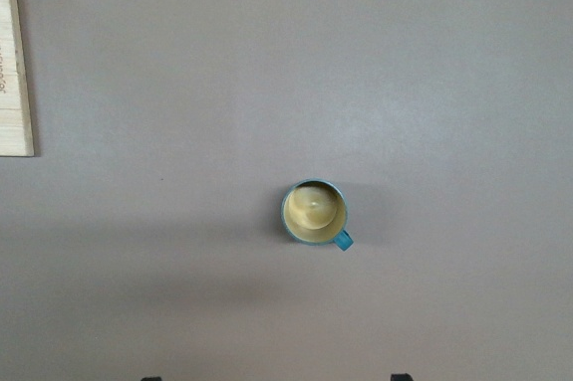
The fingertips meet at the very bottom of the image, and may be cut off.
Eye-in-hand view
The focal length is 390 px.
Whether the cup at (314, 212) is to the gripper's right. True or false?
true
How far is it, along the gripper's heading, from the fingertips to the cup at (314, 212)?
41.8 cm
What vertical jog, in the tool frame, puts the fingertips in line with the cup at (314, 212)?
up by 5.2 cm
